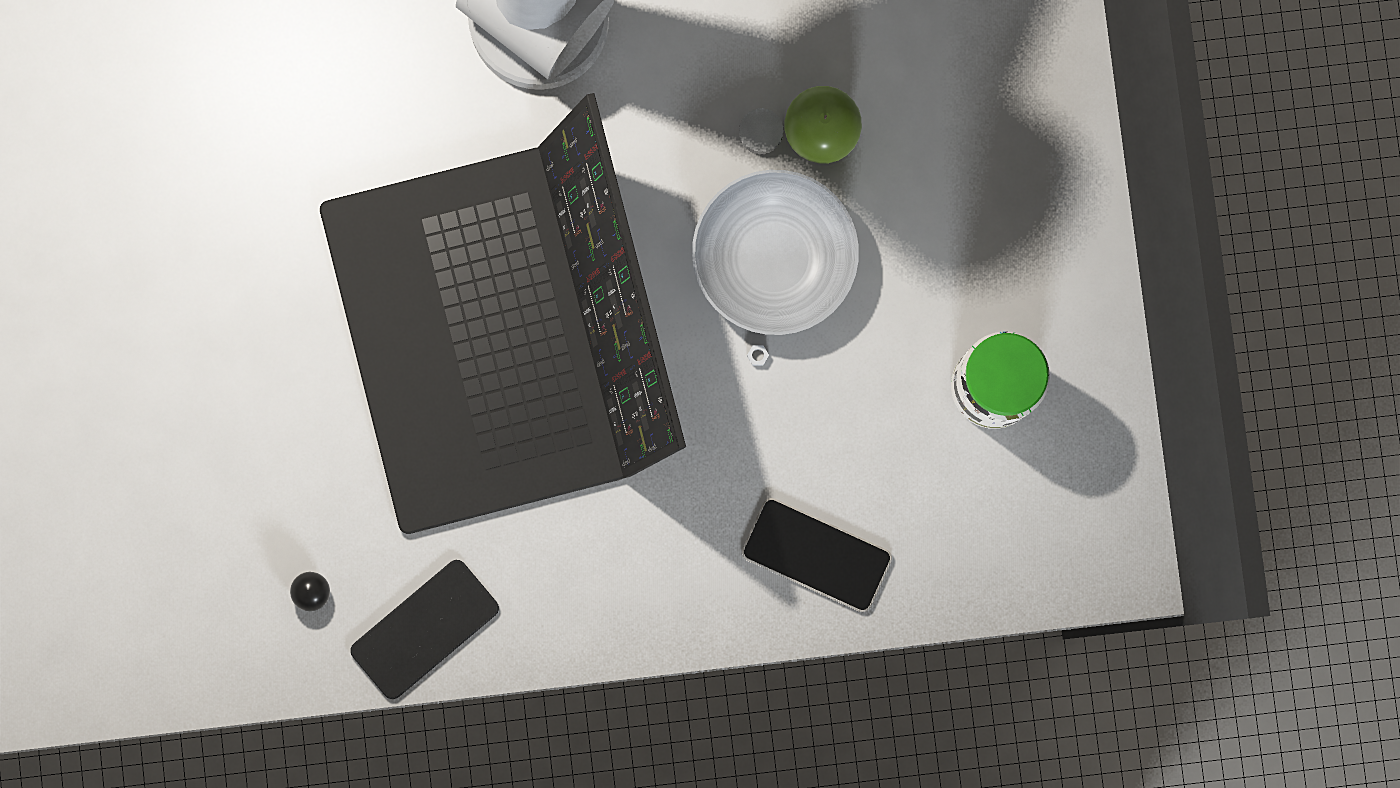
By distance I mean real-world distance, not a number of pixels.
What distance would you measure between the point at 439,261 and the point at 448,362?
0.339ft

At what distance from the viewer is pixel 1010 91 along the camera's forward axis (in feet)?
10.330

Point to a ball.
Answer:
[310,591]

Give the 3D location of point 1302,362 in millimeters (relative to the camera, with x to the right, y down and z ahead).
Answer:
(800, -42, 4069)

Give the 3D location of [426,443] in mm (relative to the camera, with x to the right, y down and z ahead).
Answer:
(-276, 50, 3093)

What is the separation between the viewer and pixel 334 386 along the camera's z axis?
10.201 ft

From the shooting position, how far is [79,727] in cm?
307.3

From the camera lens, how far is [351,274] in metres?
3.108

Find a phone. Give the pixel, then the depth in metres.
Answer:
[424, 629], 3.079 metres

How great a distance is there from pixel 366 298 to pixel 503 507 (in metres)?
0.254

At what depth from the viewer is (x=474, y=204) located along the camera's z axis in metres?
3.117

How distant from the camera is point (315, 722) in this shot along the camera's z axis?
157.63 inches

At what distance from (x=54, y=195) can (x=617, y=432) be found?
0.625m

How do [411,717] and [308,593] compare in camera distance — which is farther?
[411,717]

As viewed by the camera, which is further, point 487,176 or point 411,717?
point 411,717

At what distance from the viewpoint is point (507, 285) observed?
3109 millimetres

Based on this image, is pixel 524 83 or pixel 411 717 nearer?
pixel 524 83

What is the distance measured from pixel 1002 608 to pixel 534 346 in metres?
0.542

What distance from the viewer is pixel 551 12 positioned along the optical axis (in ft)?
9.692
